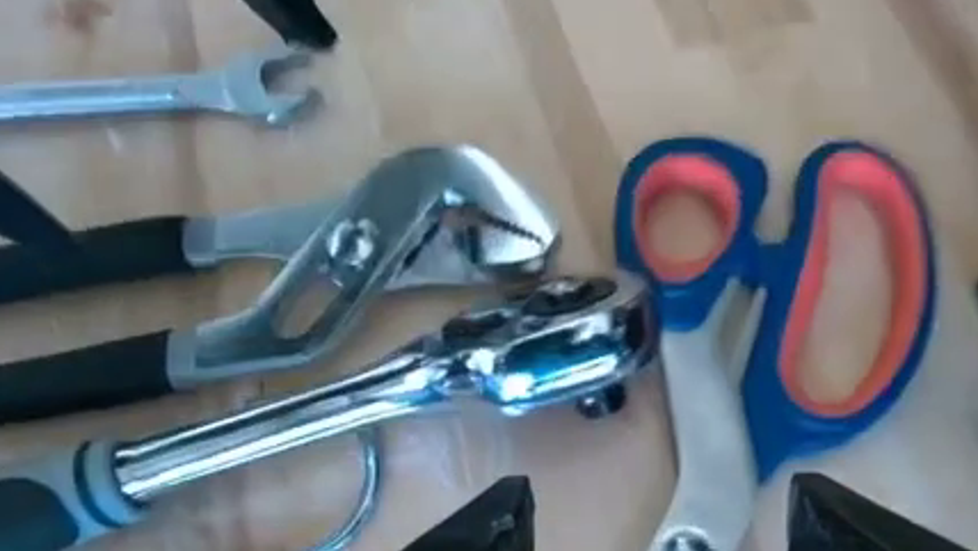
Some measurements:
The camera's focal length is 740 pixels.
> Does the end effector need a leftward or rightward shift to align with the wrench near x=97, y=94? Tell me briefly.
For the wrench near x=97, y=94, it's left.
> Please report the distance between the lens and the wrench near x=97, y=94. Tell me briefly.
It's roughly 20.3 cm from the lens.
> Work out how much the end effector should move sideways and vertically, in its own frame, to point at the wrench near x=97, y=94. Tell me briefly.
Move the gripper 14.9 cm left and 5.8 cm up.
